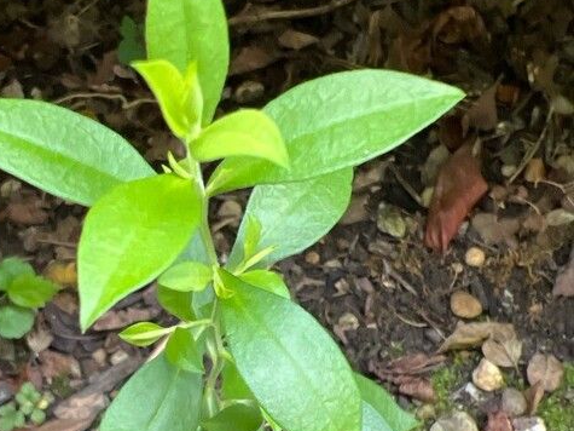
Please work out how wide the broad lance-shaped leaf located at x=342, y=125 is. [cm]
2.9
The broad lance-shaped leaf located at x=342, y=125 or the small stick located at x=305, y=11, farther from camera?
small stick
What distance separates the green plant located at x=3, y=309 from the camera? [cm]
72.3
